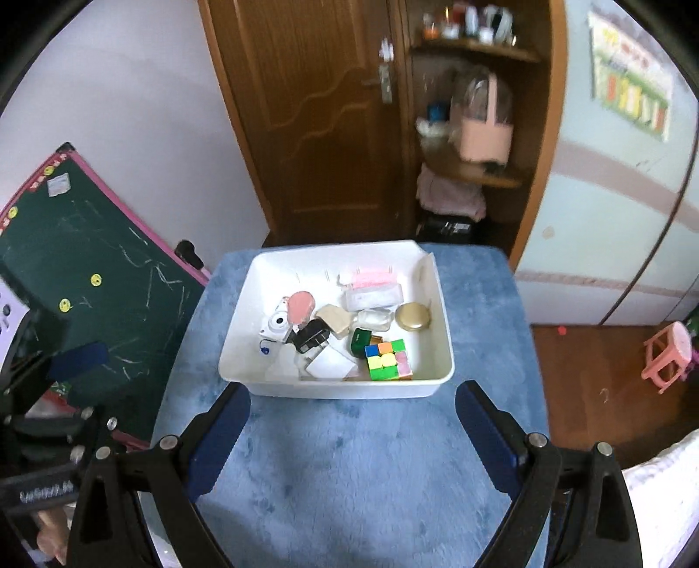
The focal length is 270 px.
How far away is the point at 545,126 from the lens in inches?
16.35

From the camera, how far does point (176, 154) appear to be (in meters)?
0.752

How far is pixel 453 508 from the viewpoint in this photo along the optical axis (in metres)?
0.258

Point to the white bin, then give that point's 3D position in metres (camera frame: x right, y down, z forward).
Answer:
[441, 306], at (0.116, -0.002, 0.345)

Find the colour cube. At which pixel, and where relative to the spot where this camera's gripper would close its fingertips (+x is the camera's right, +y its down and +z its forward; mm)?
(389, 359), offset (45, 30, 214)

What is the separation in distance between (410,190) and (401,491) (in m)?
1.318

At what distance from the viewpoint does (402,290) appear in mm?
473

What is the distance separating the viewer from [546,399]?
2.886 ft

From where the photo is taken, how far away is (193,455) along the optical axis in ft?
0.209

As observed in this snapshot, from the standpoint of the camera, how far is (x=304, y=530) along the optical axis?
261 mm

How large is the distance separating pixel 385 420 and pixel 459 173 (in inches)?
26.90

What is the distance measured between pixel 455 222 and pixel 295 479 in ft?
3.324

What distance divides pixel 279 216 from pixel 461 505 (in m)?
1.632

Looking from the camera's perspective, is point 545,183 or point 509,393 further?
point 545,183

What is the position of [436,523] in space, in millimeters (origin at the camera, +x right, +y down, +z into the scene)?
(105, 272, 250)

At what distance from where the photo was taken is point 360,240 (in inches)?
64.59

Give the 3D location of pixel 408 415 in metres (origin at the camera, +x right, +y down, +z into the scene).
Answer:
(0.074, 0.147, 0.346)
